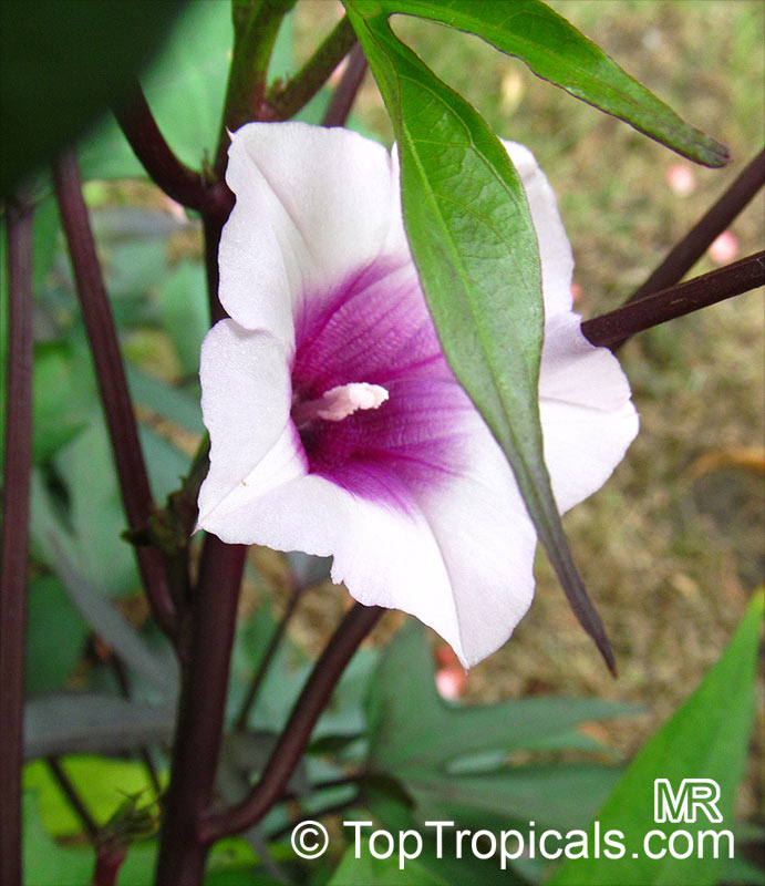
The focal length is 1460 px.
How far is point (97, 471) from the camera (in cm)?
28.5
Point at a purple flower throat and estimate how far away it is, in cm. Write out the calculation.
Pixel: (375, 388)
Edge pixels: (355, 275), (397, 507)
Size in pixels = sqrt((397 - 355)**2 + (507 - 275)**2) = 236 px
Actual size ~ 2.8 cm
Distance = focal length * actual size / size in pixels = 1460 * 2.8 / 236 = 17.3 cm
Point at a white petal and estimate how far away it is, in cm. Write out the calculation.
Pixel: (412, 546)
Edge pixels: (219, 508), (531, 570)
Size in pixels = sqrt((531 - 219)**2 + (570 - 508)**2) = 318 px
Actual size ~ 3.4 cm
Distance = focal length * actual size / size in pixels = 1460 * 3.4 / 318 = 15.6 cm
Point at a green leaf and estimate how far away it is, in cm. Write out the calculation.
Pixel: (462, 728)
Edge pixels: (367, 706), (637, 712)
Size in pixels = sqrt((637 - 367)**2 + (712 - 706)**2) = 270 px
Actual size ~ 4.7 cm
Distance = focal length * actual size / size in pixels = 1460 * 4.7 / 270 = 25.4 cm
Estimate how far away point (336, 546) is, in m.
0.148
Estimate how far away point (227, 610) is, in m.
0.176
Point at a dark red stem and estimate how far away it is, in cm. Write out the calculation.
Pixel: (113, 383)
Edge pixels: (63, 154), (166, 632)
Size in pixels = sqrt((166 - 63)**2 + (632 - 154)**2) = 489 px
Actual size ~ 6.2 cm
Distance = focal length * actual size / size in pixels = 1460 * 6.2 / 489 = 18.5 cm
